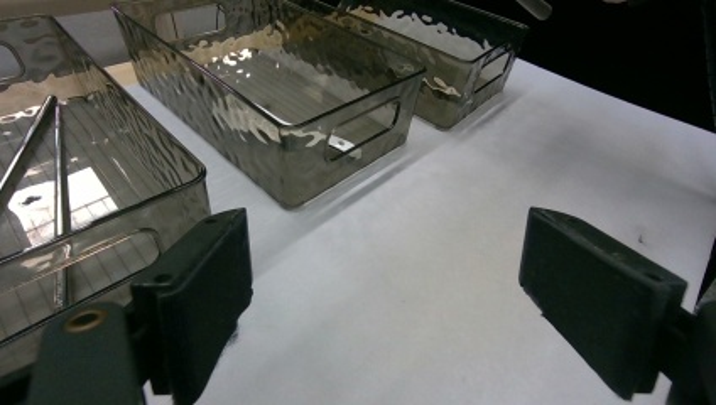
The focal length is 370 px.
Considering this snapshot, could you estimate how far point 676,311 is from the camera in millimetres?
62

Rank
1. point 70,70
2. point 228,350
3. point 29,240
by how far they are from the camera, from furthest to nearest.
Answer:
point 70,70 → point 29,240 → point 228,350

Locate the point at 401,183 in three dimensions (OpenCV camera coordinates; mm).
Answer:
(39, -16, 316)

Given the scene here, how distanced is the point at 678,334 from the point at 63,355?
0.096 m

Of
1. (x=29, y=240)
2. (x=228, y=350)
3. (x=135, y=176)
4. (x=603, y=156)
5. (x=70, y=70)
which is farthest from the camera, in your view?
(x=603, y=156)

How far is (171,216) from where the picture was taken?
186mm

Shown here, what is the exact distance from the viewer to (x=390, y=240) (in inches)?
10.59

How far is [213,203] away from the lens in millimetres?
276

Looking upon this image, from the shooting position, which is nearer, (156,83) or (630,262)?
(630,262)

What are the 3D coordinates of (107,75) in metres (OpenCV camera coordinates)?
(-0.174, -0.089, 0.254)

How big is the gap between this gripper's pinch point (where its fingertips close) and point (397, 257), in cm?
15.0

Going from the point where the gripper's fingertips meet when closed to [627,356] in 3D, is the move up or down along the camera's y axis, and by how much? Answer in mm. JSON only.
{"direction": "down", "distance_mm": 22}

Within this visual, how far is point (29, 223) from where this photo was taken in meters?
0.241

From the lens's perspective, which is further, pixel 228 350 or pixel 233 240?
pixel 228 350

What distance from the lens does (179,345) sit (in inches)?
2.52

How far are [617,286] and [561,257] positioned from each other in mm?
15

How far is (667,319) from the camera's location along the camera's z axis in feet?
0.205

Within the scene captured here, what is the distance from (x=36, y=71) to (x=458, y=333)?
40.9 cm

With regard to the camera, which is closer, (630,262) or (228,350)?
(630,262)

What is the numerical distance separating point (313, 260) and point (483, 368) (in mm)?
123

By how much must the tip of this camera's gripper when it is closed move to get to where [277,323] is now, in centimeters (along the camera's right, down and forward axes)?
(-5.7, 6.5, 10.2)

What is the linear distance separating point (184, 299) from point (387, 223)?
0.224m

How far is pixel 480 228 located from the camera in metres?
0.288

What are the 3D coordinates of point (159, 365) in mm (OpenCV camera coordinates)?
(-36, 30, 66)

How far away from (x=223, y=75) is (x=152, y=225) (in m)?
0.285

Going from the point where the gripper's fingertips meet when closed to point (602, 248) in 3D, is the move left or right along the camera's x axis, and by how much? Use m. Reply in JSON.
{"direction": "right", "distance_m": 0.039}

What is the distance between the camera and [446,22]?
475 mm
